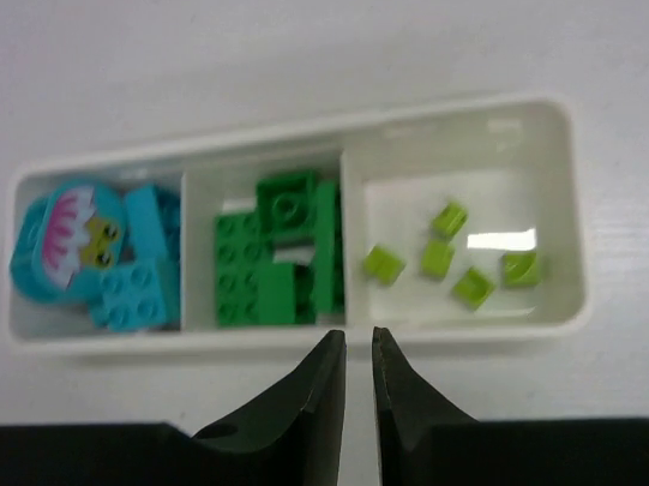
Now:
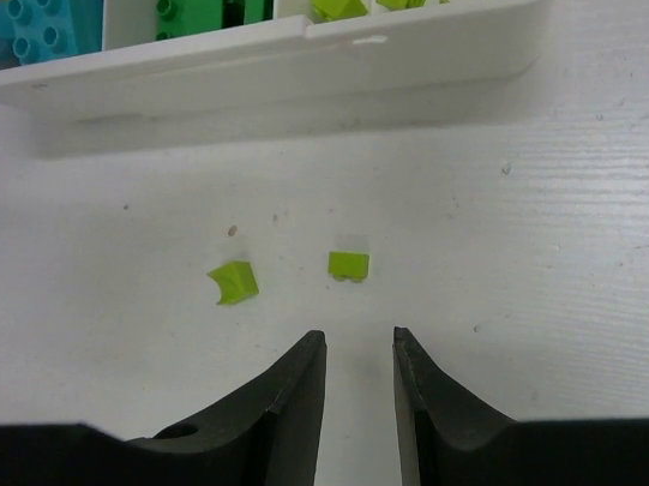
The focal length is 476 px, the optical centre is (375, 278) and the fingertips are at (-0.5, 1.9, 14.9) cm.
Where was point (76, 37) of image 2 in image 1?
[165, 308]
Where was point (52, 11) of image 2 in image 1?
[143, 286]
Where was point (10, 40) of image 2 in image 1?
[92, 298]
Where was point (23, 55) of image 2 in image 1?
[117, 325]
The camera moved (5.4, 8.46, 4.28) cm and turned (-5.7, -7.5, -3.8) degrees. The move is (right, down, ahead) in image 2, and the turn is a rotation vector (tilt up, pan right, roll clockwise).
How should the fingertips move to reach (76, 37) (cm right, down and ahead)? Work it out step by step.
Match in image 1: (165, 308)
Lens distortion: small
Corrected for the turn = (165, 308) rotated by (5.7, 7.5, 3.8) degrees = (236, 249)
Shift in y = 249 − 37 = 212 px
Pixels from centre = 249 − 278 = -29 px
Depth = (focal length × move down − pixels from centre × move ahead) / shift = (476 × 8.46 − (-29) × 4.28) / 212 = (4026.96 − (-124.12)) / 212 = 4151.08 / 212 = 19.6 cm
Right of the camera ≈ -12.5 cm
Down from the camera ≈ -10.1 cm
Offset = (right, down, depth) − fingertips = (-12.5, -10.1, 19.6) − (-0.5, 1.9, 14.9) = (-12.0, -12.0, 4.7) cm
Between the fingers? no
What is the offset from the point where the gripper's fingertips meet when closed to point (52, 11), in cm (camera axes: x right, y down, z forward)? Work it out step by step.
Match in image 1: (143, 286)
Lens distortion: small
Corrected for the turn = (143, 286) rotated by (5.7, 7.5, 3.8) degrees = (217, 227)
Shift in y = 227 − 11 = 216 px
Pixels from centre = 227 − 278 = -51 px
Depth = (focal length × move down − pixels from centre × move ahead) / shift = (476 × 8.46 − (-51) × 4.28) / 216 = (4026.96 − (-218.28)) / 216 = 4245.24 / 216 = 19.7 cm
Right of the camera ≈ -13.6 cm
Down from the camera ≈ -11.2 cm
Offset = (right, down, depth) − fingertips = (-13.6, -11.2, 19.7) − (-0.5, 1.9, 14.9) = (-13.1, -13.1, 4.8) cm
Between the fingers? no
